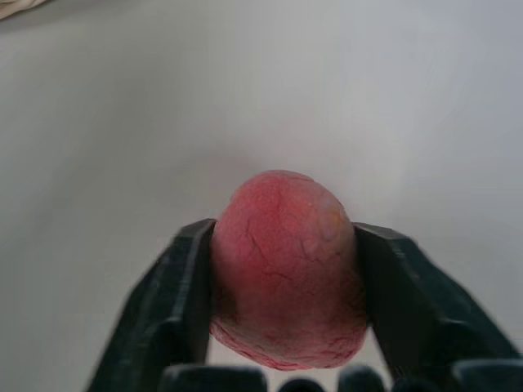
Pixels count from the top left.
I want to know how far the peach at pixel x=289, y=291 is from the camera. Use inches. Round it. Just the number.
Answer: 3
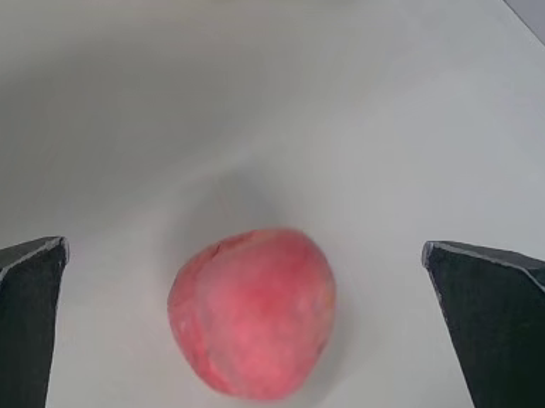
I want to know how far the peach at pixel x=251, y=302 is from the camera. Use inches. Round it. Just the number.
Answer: 7
